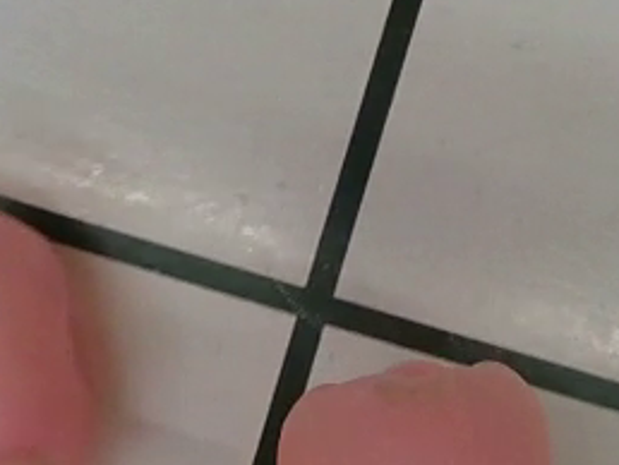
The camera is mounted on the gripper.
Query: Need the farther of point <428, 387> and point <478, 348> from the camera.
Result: Point <478, 348>.
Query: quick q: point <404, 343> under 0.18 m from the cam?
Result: Yes.
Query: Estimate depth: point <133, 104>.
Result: Approx. 0.131 m.
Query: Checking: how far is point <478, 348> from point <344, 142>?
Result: Approx. 0.033 m.
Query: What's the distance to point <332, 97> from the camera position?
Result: Approx. 0.128 m.
